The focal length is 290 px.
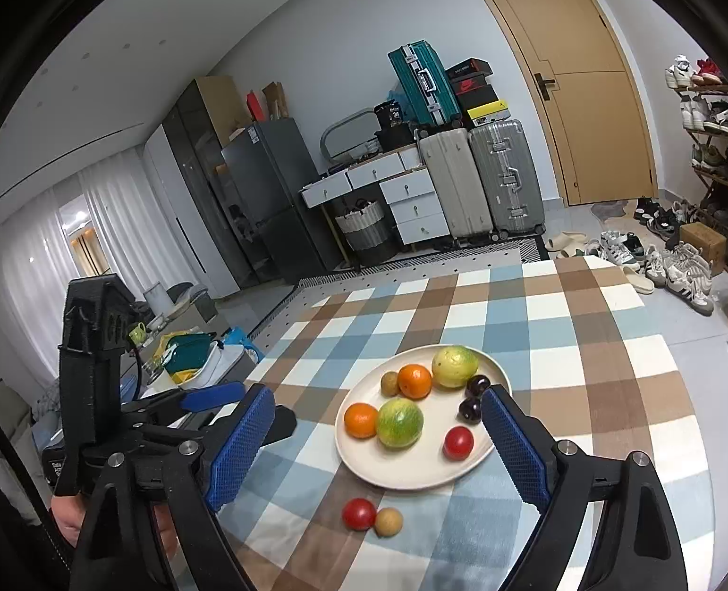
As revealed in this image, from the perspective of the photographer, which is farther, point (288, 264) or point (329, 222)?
point (288, 264)

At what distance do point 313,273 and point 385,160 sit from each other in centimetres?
117.3

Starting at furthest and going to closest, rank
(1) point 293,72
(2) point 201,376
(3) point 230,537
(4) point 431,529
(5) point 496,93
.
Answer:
(1) point 293,72
(5) point 496,93
(2) point 201,376
(3) point 230,537
(4) point 431,529

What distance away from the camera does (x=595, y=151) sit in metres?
1.444

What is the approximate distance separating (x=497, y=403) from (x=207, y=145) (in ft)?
10.269

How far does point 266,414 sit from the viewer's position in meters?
0.104

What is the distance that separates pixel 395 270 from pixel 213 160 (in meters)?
2.121

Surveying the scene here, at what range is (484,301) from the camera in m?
0.451

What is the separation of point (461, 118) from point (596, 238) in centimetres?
109.2

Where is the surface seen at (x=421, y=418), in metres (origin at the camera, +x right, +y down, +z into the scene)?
(0.056, 0.121, 0.265)

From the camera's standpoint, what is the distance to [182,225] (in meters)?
3.022

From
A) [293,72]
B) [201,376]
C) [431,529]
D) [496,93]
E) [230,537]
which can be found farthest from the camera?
[293,72]

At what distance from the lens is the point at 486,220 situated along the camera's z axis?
1702mm

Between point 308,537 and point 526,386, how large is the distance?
28.5 centimetres

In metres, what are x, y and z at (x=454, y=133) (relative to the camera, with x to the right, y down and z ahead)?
(0.529, -0.980, 1.484)

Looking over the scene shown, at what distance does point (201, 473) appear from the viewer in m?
0.064

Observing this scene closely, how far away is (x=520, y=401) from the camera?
10.32 inches

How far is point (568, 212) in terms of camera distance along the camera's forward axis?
1701 mm

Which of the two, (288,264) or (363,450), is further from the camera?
(288,264)

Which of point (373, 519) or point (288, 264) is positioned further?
point (288, 264)

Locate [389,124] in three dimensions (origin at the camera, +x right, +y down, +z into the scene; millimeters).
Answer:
(153, -1117, 1650)

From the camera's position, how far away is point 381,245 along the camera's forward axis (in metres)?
2.136

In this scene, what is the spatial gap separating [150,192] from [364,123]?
287.9 centimetres
